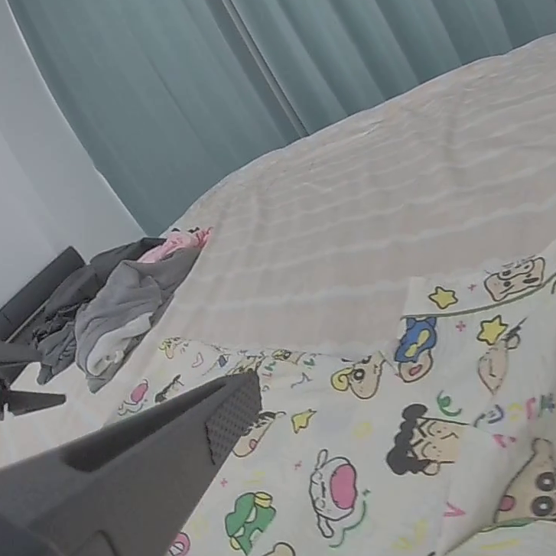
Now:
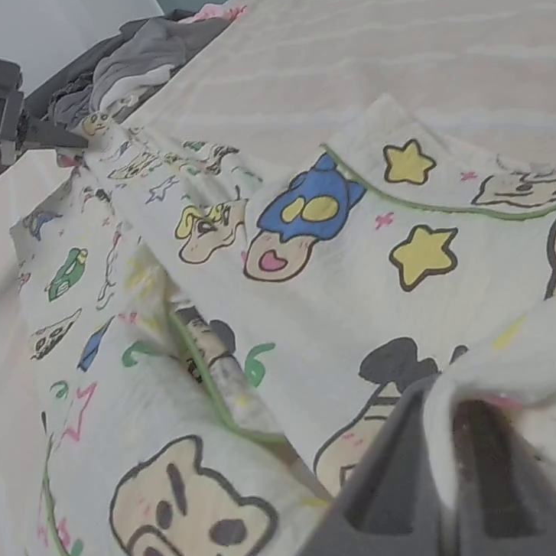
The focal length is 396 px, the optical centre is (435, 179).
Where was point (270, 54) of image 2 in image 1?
[247, 317]
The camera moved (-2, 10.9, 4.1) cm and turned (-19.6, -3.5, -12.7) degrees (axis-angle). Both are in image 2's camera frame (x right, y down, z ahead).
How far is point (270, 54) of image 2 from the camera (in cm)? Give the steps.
Match in image 1: (247, 317)
Lens distortion: too large to triangulate
Depth by eye ≈ 44.8 cm
